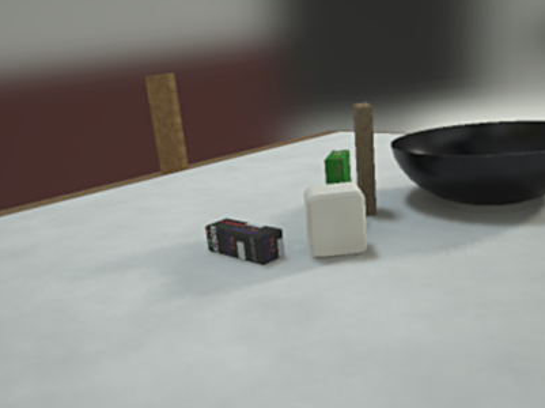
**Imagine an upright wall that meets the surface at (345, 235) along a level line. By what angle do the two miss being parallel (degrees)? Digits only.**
0

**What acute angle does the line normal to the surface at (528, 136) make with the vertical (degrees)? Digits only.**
66

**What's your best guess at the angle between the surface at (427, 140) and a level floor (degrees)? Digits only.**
71

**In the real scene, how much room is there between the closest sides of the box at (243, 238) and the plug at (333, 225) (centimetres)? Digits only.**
1.7

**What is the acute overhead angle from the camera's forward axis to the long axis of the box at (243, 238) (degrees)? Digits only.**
44

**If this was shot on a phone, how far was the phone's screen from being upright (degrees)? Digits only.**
15

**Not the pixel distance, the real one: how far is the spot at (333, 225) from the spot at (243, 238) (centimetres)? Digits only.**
6.1

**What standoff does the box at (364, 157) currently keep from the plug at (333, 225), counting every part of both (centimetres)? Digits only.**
4.4

